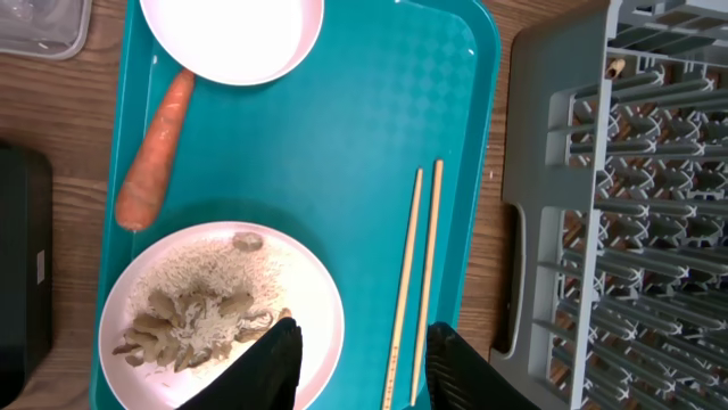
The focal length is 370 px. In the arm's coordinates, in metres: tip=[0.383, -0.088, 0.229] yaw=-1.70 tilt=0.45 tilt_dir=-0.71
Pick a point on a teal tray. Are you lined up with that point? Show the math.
Teal tray: pixel (304, 148)
Where the gripper would land: (294, 222)
Error right in the picture ≈ 0.009 m
Error up in the picture ≈ 0.064 m
Picture right, in the arm's axes = (cos(yaw), sin(yaw)) = (cos(-1.70), sin(-1.70)) = (-0.129, -0.992)
Picture up, in the arm's axes = (-sin(yaw), cos(yaw)) = (0.992, -0.129)
Move = error right × picture right + error up × picture up = 0.009 × (-0.129, -0.992) + 0.064 × (0.992, -0.129) = (0.062, -0.017) m
Goal = tip + move = (0.383, -0.088) + (0.062, -0.017) = (0.445, -0.105) m
Distance to move = √(0.062² + (-0.017)²) = 0.064 m
Lined up (within 0.02 m)? 0.064 ≥ 0.02, so no
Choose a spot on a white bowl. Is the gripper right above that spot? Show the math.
White bowl: pixel (239, 40)
Where the gripper would land: (294, 222)
Error right in the picture ≈ -0.042 m
Error up in the picture ≈ 0.145 m
Picture right, in the arm's axes = (cos(yaw), sin(yaw)) = (cos(-1.70), sin(-1.70)) = (-0.129, -0.992)
Picture up, in the arm's axes = (-sin(yaw), cos(yaw)) = (0.992, -0.129)
Move = error right × picture right + error up × picture up = -0.042 × (-0.129, -0.992) + 0.145 × (0.992, -0.129) = (0.149, 0.023) m
Goal = tip + move = (0.383, -0.088) + (0.149, 0.023) = (0.532, -0.065) m
Distance to move = √(0.149² + 0.023²) = 0.151 m
Lined up (within 0.02 m)? 0.151 ≥ 0.02, so no
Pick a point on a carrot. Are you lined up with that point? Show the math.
Carrot: pixel (140, 199)
Where the gripper would land: (294, 222)
Error right in the picture ≈ -0.111 m
Error up in the picture ≈ 0.023 m
Picture right, in the arm's axes = (cos(yaw), sin(yaw)) = (cos(-1.70), sin(-1.70)) = (-0.129, -0.992)
Picture up, in the arm's axes = (-sin(yaw), cos(yaw)) = (0.992, -0.129)
Move = error right × picture right + error up × picture up = -0.111 × (-0.129, -0.992) + 0.023 × (0.992, -0.129) = (0.037, 0.107) m
Goal = tip + move = (0.383, -0.088) + (0.037, 0.107) = (0.420, 0.019) m
Distance to move = √(0.037² + 0.107²) = 0.113 m
Lined up (within 0.02 m)? 0.113 ≥ 0.02, so no
